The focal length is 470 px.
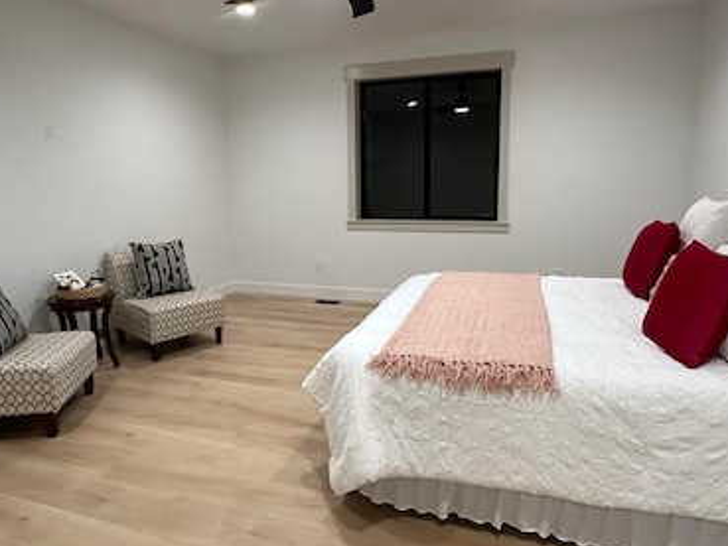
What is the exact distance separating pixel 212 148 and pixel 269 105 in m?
0.78

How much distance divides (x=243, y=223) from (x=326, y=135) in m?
1.42

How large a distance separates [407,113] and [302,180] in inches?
51.8

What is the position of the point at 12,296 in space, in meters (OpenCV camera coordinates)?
(-2.37, 0.15, 3.09)

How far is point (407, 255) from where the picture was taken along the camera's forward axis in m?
4.88

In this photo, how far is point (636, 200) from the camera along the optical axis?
4.23 meters

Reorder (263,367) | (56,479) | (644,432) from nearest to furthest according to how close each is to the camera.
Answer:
(644,432) < (56,479) < (263,367)

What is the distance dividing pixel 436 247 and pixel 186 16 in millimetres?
3036

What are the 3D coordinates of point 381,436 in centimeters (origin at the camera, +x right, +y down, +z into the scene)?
(6, 59, 177)

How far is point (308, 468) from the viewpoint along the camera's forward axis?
216 cm

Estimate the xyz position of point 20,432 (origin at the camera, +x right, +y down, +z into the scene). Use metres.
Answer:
(-1.82, 0.84, 2.47)

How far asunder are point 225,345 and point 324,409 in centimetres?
201

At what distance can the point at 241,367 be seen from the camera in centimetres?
328

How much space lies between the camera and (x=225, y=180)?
532 cm

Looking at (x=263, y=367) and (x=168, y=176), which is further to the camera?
(x=168, y=176)

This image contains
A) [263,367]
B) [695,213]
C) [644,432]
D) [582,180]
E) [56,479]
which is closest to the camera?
[644,432]

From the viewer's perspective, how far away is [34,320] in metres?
3.25

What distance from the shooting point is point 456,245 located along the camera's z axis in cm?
473

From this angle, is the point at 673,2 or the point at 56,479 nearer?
the point at 56,479

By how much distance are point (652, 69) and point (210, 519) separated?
14.9 feet

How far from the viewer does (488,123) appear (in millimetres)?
4633

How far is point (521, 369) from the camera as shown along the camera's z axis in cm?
167
